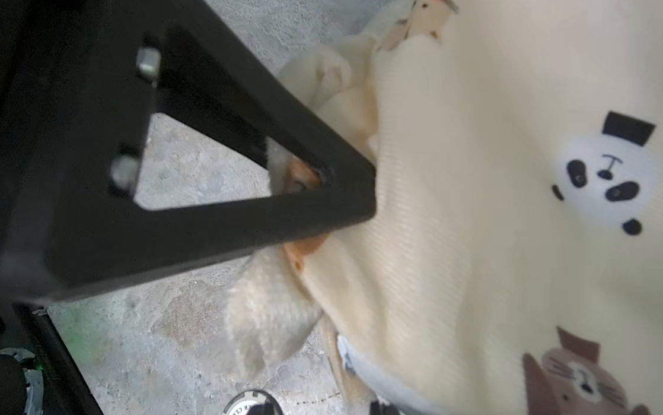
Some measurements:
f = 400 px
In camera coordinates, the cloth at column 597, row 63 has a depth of 14.4 cm.
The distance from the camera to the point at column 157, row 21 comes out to 7.3 cm.
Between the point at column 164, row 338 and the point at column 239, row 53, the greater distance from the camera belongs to the point at column 164, row 338.
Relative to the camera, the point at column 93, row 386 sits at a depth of 26.3 cm.
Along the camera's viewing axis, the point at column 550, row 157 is 14.1 cm out.
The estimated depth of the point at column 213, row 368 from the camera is 23.9 cm.
